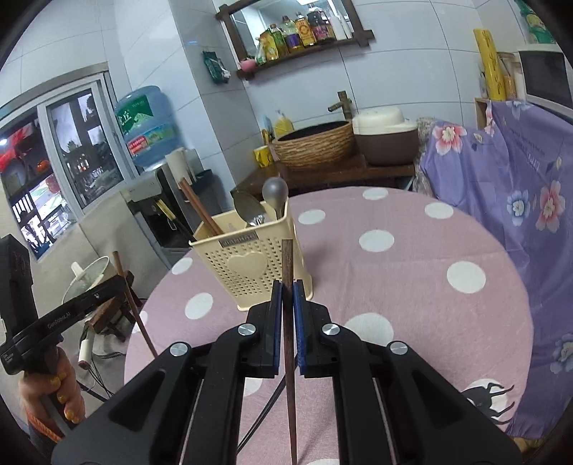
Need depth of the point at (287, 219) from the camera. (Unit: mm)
Around 261 mm.

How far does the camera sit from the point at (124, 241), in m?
Around 0.916 m.

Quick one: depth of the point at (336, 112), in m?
Around 1.027 m.

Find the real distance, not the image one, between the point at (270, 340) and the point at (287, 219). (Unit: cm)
Around 19.6 cm.

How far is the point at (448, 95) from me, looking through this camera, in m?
Around 0.727 m.

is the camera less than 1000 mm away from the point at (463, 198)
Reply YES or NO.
YES.

